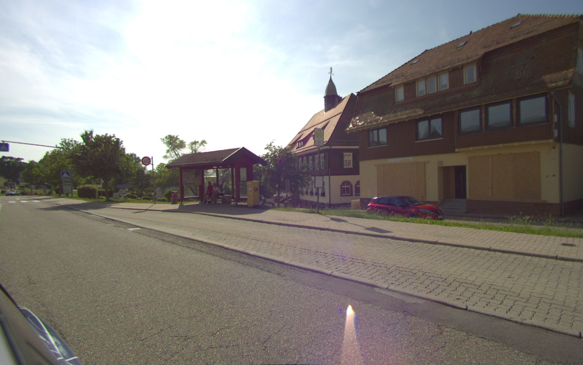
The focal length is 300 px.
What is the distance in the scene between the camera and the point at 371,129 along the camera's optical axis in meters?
26.6

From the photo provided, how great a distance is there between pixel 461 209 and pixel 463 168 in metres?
3.30

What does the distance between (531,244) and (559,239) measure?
3.39 ft

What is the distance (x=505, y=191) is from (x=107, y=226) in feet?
68.5

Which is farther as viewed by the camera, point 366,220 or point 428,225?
point 366,220

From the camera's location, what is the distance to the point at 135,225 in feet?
36.7

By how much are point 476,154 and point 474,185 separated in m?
1.89

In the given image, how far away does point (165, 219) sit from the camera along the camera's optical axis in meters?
12.3

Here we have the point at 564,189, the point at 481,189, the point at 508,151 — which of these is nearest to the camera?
the point at 564,189

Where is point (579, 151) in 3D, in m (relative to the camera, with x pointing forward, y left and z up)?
(17.49, -16.89, 1.67)

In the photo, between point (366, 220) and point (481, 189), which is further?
point (481, 189)

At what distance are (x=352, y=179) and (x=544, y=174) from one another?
23.6 metres

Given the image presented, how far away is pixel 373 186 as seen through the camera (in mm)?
26611

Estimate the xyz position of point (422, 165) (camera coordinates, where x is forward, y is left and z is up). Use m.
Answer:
(22.52, -10.10, 1.16)

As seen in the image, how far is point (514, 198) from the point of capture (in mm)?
17698

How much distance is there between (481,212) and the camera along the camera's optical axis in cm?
1916

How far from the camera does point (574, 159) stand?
55.9 ft

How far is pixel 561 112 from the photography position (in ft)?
52.7

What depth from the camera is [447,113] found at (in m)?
20.9

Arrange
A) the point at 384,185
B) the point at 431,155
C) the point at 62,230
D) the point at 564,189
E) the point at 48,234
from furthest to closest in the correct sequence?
the point at 384,185
the point at 431,155
the point at 564,189
the point at 62,230
the point at 48,234

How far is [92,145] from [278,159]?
63.8 feet

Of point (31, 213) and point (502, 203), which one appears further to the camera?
point (502, 203)

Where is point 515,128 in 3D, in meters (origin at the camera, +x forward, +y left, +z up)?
(17.08, -12.90, 2.88)
